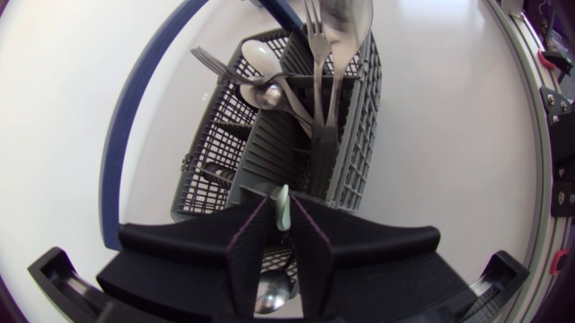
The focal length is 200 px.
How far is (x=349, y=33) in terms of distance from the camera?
0.122 meters

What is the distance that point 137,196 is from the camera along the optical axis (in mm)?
476

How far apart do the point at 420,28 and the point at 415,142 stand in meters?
0.201

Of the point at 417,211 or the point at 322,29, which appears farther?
the point at 417,211

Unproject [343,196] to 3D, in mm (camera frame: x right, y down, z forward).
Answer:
(44, 34, 130)

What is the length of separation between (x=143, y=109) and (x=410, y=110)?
0.691 m

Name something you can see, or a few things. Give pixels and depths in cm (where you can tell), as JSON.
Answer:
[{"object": "thin pale utensil handle", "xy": [283, 208]}, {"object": "spoon bowl", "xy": [271, 293], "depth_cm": 10.0}]

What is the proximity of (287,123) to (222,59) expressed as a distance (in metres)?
0.369

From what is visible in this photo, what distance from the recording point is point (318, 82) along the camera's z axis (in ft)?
0.500

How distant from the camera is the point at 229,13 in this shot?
575 mm

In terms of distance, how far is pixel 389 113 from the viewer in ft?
0.727

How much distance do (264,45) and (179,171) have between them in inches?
13.38

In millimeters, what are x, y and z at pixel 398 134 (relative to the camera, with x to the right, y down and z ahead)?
(139, -14, 209)

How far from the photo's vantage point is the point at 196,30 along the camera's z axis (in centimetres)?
65.4

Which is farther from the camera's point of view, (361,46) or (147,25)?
(147,25)

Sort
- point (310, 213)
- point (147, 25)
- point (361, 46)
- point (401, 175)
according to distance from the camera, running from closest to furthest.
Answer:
point (310, 213) < point (361, 46) < point (401, 175) < point (147, 25)

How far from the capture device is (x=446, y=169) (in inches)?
6.56

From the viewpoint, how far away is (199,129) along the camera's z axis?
0.647 ft
